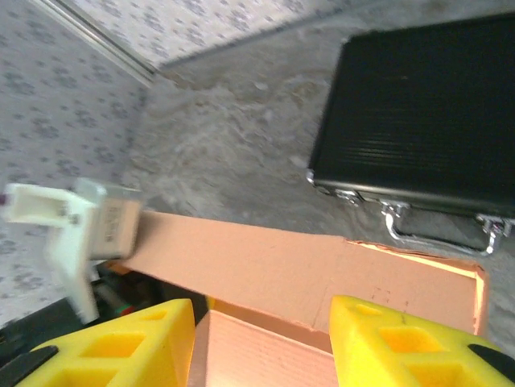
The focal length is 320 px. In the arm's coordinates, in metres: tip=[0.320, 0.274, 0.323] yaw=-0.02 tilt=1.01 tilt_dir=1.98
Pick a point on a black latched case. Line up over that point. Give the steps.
Black latched case: pixel (418, 113)
Going straight down, the gripper lands at: (297, 316)
Error right in the picture ≈ 0.052 m
Error up in the picture ≈ 0.205 m
Picture right, in the arm's axes = (cos(yaw), sin(yaw)) = (cos(-0.02), sin(-0.02)) = (1.000, -0.020)
Picture up, in the arm's axes = (-sin(yaw), cos(yaw)) = (0.020, 1.000)
Move = error right * picture right + error up * picture up = 0.052 * (1.000, -0.020) + 0.205 * (0.020, 1.000) = (0.056, 0.204) m
Target = tip + move = (0.320, 0.274) + (0.056, 0.204) = (0.376, 0.478) m
Distance to move = sqrt(0.056^2 + 0.204^2) = 0.212 m
Lined up to begin with (within 0.02 m)? 0.212 >= 0.02, so no
